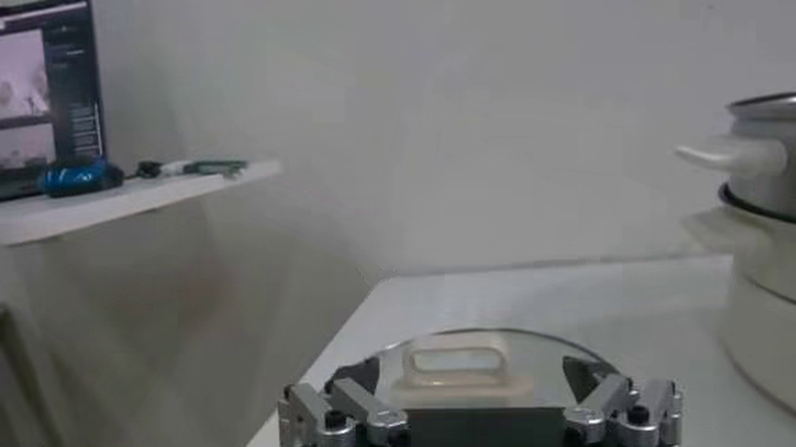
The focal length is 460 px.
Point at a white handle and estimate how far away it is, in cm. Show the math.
Position in the image: (742, 157)
Edges: (675, 150), (787, 162)
Apparent size = √((787 - 675)² + (162 - 150)²) = 113 px
Physical size ≈ 8.0 cm
Distance from the camera = focal length · physical size / apparent size = 460 · 8.0 / 113 = 32.6 cm
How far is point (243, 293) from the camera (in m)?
0.79
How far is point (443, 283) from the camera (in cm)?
68.1
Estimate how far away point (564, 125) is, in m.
0.63
